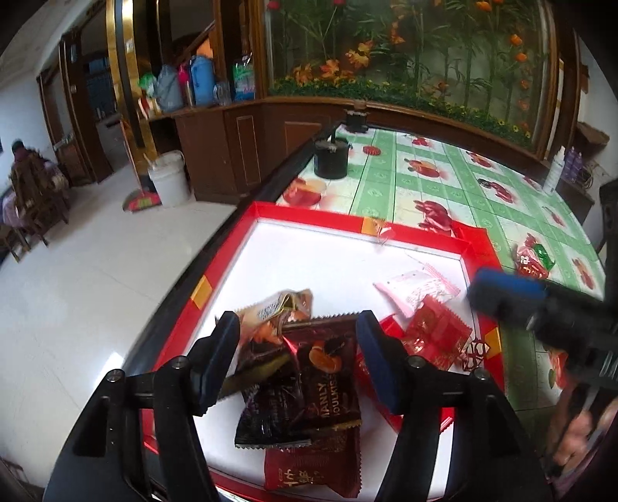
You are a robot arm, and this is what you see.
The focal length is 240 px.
**What distance separates the spot at pixel 241,193 from the camera?**
159.7 centimeters

**Quick one: depth of the spot at pixel 296,57?**
104.2 centimeters

**Tell me the distance from the viewpoint to the spot at pixel 332,77.**
105.3 centimeters

